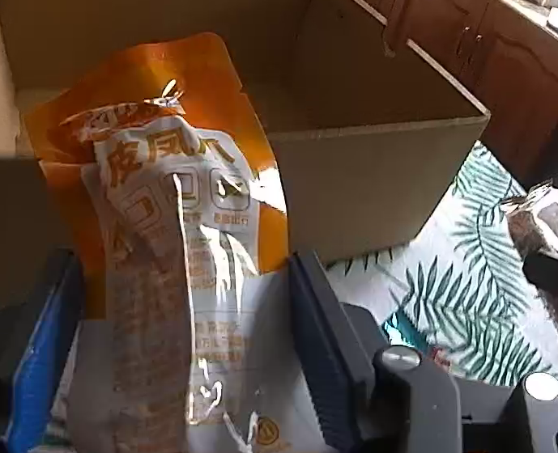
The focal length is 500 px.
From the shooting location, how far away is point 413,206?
0.33m

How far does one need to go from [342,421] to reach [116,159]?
79mm

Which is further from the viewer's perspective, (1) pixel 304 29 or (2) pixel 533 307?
(1) pixel 304 29

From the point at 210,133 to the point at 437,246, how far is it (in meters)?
0.30

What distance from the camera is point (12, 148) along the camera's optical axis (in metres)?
0.31

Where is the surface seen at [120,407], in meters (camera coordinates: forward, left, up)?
(0.094, 0.030, -0.038)

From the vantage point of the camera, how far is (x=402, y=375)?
81 mm

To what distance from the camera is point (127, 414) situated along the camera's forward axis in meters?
0.09

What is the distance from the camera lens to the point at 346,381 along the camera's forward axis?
0.08m

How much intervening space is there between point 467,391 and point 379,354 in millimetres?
19

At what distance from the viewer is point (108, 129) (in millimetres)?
123

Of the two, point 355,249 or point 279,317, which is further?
point 355,249

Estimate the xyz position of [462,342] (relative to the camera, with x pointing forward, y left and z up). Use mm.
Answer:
(328, -130, -84)

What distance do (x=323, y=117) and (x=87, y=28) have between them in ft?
0.73

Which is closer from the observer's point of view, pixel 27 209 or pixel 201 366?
pixel 201 366

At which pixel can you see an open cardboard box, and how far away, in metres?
[352, 179], 0.268 metres

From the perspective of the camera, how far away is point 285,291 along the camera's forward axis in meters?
0.12

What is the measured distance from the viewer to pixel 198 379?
3.63 inches
